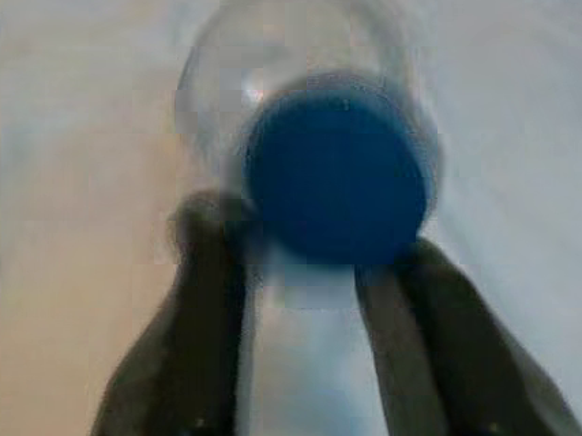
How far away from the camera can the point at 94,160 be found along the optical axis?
0.666ft

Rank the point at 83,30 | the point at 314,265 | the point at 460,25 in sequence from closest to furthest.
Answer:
the point at 314,265 < the point at 83,30 < the point at 460,25

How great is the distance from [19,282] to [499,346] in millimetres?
145

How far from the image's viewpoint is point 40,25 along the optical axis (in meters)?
0.261

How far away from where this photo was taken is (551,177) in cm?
23.0

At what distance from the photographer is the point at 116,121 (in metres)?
0.218

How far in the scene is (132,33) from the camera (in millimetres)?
265

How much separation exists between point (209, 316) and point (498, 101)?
23.1 cm

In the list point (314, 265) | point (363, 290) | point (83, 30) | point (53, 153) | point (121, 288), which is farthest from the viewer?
point (83, 30)

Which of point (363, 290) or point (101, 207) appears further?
point (101, 207)

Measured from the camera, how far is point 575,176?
0.762 feet

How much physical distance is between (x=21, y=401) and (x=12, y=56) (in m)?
0.165

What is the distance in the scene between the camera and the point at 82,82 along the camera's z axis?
0.765 feet

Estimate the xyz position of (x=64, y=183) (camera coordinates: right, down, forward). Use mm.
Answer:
(-81, -12, 194)

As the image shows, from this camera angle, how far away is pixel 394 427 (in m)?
0.087

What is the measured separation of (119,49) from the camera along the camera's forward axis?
0.830 ft

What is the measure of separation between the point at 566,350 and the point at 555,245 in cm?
4.4

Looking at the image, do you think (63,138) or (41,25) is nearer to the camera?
(63,138)

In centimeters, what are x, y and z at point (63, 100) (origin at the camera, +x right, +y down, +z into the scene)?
(-9.4, -4.8, 22.4)

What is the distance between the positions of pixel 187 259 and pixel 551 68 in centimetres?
26.9

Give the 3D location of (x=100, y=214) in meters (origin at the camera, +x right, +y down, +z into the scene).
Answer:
(-0.065, -0.001, 0.187)

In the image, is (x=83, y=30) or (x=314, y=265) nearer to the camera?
(x=314, y=265)

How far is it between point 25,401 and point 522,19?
1.055ft
